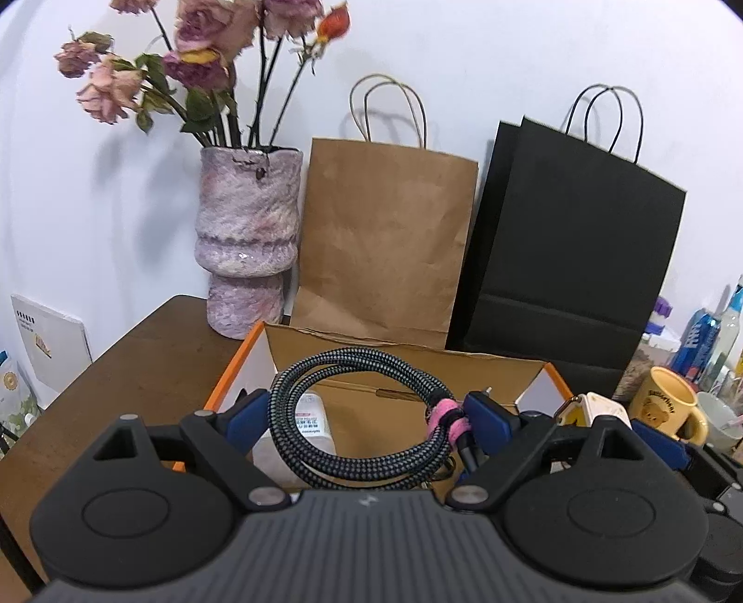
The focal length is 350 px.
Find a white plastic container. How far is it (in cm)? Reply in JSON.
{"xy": [310, 415], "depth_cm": 27.8}
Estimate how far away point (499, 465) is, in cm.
7.0
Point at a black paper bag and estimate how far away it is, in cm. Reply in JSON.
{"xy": [574, 233], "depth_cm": 33.1}
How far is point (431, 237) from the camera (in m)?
0.399
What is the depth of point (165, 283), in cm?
54.3
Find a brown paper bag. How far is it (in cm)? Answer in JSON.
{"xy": [385, 222], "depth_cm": 40.0}
